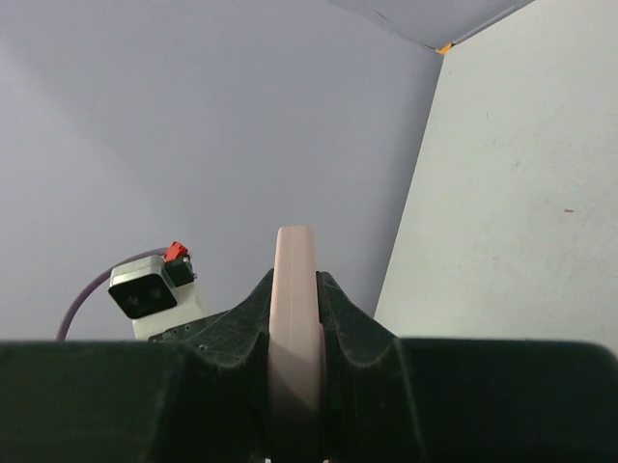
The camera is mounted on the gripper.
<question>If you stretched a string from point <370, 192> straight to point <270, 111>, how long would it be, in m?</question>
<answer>approx. 0.285 metres</answer>
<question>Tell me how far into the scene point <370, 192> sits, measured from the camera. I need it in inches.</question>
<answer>approx. 34.4 inches</answer>
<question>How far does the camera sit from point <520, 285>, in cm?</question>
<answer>approx. 50.3 centimetres</answer>
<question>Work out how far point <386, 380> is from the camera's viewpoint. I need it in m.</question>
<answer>approx. 0.040 metres</answer>
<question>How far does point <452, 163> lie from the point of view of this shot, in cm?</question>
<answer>approx. 71.9 centimetres</answer>
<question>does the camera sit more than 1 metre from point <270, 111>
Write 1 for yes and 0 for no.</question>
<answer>0</answer>
